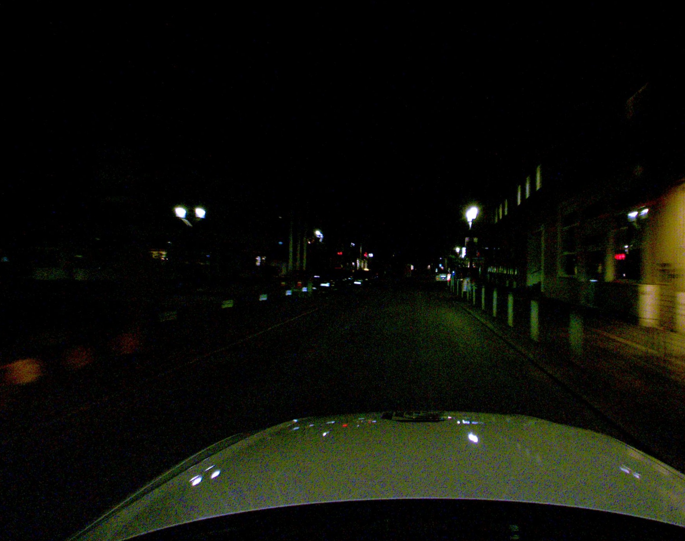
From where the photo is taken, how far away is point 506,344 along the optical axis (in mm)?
7252

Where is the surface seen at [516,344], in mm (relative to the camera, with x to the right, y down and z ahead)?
(3440, 1437, 7033)

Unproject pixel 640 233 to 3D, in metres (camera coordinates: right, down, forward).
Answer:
(8.47, -1.04, 9.54)

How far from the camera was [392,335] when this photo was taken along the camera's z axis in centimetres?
863

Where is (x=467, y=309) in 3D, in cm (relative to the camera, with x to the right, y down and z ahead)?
(475, 144, 1367)

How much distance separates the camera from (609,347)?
6.39 m

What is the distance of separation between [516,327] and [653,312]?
352 cm

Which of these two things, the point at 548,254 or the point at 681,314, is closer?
the point at 681,314

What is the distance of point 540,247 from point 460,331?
16243mm

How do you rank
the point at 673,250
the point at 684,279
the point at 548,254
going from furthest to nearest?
1. the point at 548,254
2. the point at 673,250
3. the point at 684,279

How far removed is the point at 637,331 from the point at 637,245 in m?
3.13

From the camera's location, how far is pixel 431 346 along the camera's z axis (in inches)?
290

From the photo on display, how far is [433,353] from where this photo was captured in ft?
21.9

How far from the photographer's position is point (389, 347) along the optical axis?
24.1 feet

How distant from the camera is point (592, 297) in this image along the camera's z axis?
13000mm

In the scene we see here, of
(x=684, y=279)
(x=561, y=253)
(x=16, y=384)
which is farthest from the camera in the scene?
(x=561, y=253)

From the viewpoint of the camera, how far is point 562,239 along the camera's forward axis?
52.5 ft

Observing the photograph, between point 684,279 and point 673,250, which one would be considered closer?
point 684,279

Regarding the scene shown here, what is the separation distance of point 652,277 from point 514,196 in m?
19.5

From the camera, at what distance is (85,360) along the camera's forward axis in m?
6.67

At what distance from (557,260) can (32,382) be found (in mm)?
17654

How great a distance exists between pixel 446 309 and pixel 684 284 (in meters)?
7.75

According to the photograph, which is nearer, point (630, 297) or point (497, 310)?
point (630, 297)
